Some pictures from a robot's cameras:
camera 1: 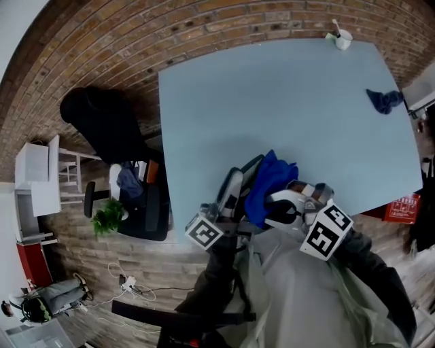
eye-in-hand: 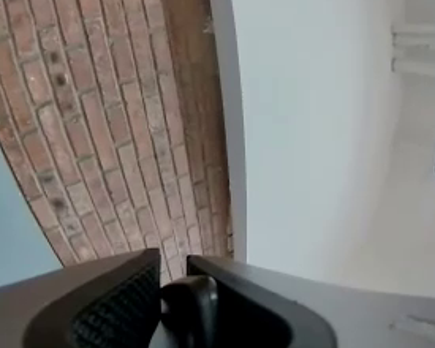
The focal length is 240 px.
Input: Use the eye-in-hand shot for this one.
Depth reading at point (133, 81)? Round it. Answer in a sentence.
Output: I'd estimate 60 centimetres.
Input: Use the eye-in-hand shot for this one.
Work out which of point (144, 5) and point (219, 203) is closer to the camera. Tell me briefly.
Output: Looks like point (144, 5).
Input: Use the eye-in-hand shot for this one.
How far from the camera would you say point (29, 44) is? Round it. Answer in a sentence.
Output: The depth is 41 centimetres.
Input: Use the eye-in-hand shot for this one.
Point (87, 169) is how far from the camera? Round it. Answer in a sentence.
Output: That's 63 centimetres.
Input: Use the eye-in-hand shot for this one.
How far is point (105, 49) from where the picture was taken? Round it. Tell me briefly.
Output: Roughly 52 centimetres.
